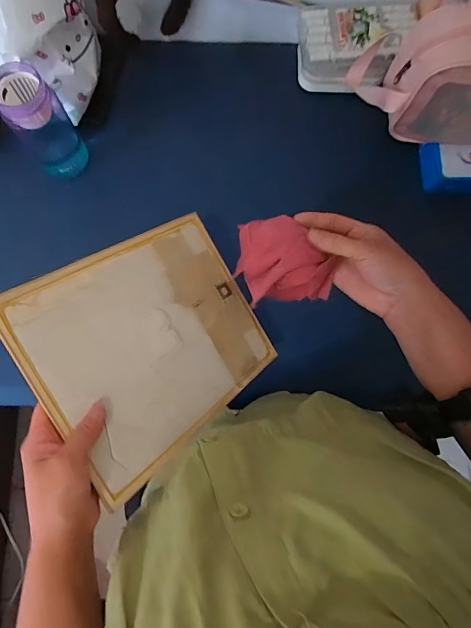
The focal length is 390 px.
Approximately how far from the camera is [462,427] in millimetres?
379

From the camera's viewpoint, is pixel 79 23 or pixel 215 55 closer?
pixel 79 23

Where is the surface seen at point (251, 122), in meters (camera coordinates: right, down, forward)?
(0.029, -0.377, 0.748)

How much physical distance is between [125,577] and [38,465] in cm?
10.5

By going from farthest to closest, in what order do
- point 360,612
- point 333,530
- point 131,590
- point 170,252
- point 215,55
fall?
1. point 215,55
2. point 170,252
3. point 131,590
4. point 333,530
5. point 360,612

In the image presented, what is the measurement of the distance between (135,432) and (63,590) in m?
0.13

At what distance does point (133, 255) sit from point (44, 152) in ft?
1.01

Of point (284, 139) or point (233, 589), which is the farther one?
point (284, 139)

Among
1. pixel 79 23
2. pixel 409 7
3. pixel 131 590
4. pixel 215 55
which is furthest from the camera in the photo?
pixel 215 55

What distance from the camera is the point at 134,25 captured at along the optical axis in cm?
61.4

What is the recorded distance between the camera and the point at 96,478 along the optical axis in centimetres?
34.0

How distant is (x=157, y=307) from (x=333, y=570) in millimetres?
275

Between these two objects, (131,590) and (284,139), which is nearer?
(131,590)

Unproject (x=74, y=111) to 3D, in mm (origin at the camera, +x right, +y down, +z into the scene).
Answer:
(-255, -320, 585)

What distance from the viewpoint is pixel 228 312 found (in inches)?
18.67

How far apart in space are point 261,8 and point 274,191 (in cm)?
31.6

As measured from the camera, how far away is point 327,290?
1.412 feet

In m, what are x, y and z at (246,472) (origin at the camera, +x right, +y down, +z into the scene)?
(0.008, 0.121, 0.311)

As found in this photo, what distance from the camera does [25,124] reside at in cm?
47.2

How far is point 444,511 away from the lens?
0.23m

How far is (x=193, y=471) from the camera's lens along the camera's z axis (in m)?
0.32

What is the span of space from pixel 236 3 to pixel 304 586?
73.9 cm

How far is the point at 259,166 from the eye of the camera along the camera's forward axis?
0.79 metres
